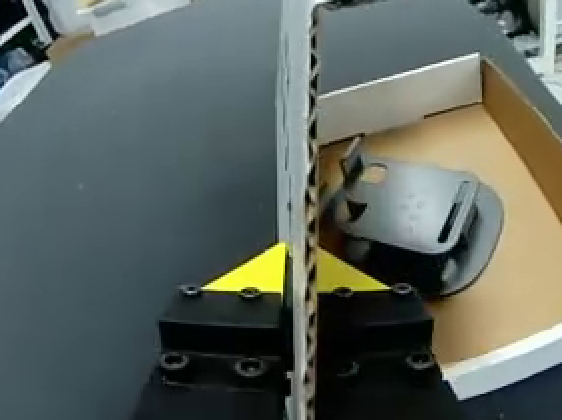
What is the depth value of the phone stand @ <413, 219>? 20.9 cm.
I want to know how far the box @ <549, 339> is from the camera. 12.4 cm.
Quick one: depth of the surface at <210, 323>? 8.0 cm.
Quick one: depth of the surface at <399, 241>? 20.3 cm.
quick q: the surface at <266, 64> farther from cam than the surface at <80, 40>? Nope.
From this vantage point, how far off is the surface at <2, 359>? 23.2 cm.
the surface at <8, 317> or the surface at <118, 186> nearer to camera The surface at <8, 317>.
